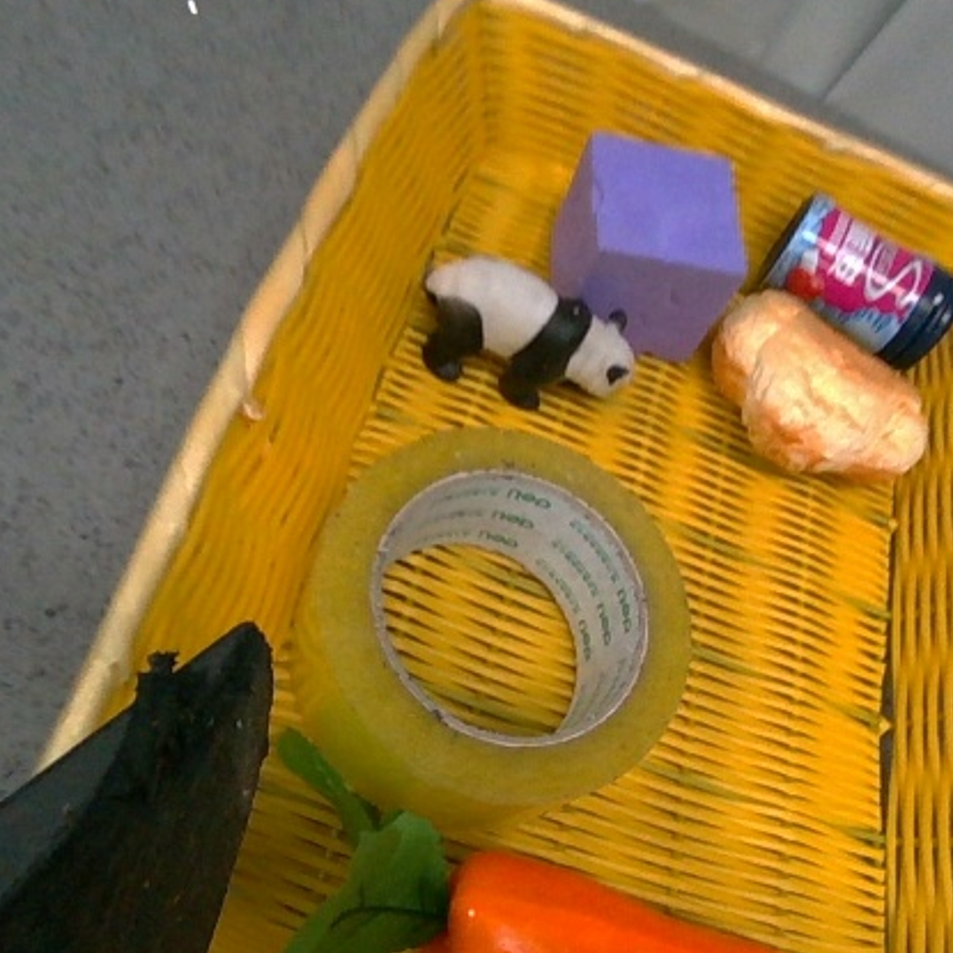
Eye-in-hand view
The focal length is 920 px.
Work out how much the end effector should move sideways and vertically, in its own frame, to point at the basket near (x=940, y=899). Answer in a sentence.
The alignment correction needed for the basket near (x=940, y=899) in the tool frame is 0.112 meters to the right and 0.191 meters down.
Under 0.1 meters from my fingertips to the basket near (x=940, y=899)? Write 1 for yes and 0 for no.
0
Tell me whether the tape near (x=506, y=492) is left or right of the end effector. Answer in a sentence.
The tape near (x=506, y=492) is positioned to the gripper's left.
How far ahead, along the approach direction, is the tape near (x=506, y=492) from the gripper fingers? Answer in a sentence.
Looking down the gripper's axis, the fingertips are behind the tape near (x=506, y=492) by 0.161 meters.
